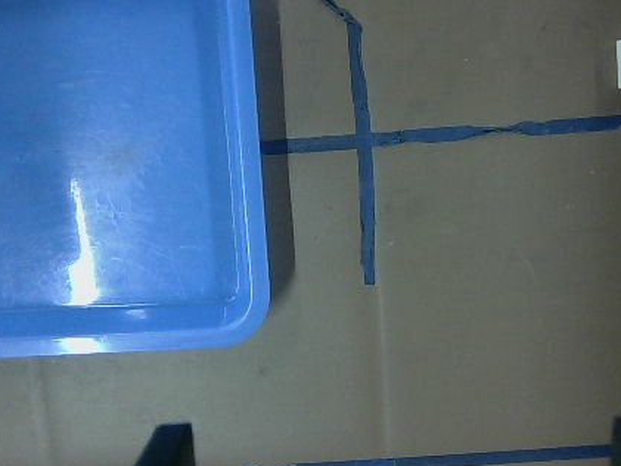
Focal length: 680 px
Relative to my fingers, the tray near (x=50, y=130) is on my left.
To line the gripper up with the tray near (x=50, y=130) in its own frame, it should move 21.5 cm to the left and 6.9 cm up.
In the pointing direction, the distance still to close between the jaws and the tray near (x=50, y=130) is 31.2 cm.
